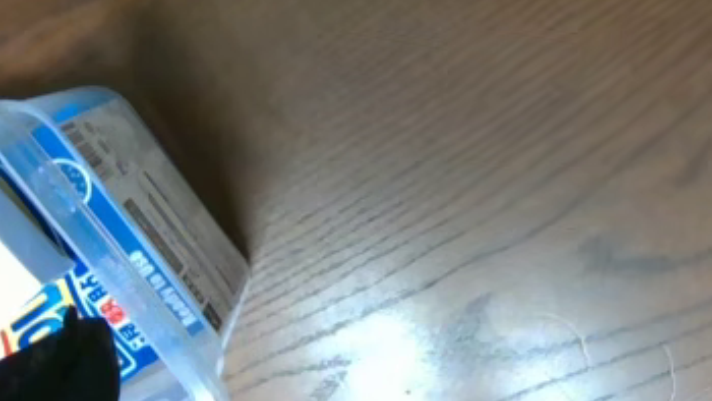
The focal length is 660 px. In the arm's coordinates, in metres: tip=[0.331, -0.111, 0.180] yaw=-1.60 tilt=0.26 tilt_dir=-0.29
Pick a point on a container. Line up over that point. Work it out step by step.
Container: pixel (66, 143)
Spot straight below the gripper: (412, 134)
Offset right in the image ≈ -0.107 m
Offset up in the image ≈ 0.011 m
Image right, in the arm's axes = (cos(yaw), sin(yaw)) = (cos(-1.60), sin(-1.60)) = (-0.029, -1.000)
Image up, in the arm's axes = (-sin(yaw), cos(yaw)) = (1.000, -0.029)
Move = offset right × image right + offset up × image up = -0.107 × (-0.029, -1.000) + 0.011 × (1.000, -0.029) = (0.014, 0.107) m
Goal = tip + move = (0.331, -0.111) + (0.014, 0.107) = (0.345, -0.004) m
Length of the move = √(0.014² + 0.107²) = 0.108 m
Lined up before moving (within 0.02 m)? 0.108 ≥ 0.02, so no
